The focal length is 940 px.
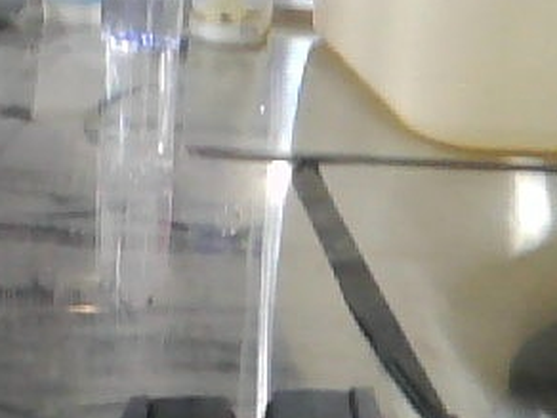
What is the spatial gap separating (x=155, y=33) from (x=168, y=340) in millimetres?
435

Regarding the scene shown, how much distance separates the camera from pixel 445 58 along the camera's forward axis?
1.704 ft

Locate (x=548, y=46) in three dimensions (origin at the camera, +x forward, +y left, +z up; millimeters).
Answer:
(503, -142, 85)

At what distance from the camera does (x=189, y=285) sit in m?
0.347

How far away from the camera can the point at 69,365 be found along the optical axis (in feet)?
0.936

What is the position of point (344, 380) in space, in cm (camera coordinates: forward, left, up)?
(29.5, -2.1, -5.4)

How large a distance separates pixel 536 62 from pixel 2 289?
0.313 m

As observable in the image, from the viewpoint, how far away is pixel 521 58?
19.92 inches

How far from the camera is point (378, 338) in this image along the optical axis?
1.066 ft

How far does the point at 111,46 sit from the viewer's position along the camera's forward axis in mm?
696

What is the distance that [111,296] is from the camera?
331 millimetres

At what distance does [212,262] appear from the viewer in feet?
1.209

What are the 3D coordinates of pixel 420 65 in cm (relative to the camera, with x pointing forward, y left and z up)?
(53.7, -8.1, 8.1)

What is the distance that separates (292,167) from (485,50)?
123 millimetres

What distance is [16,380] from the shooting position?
27.4 cm
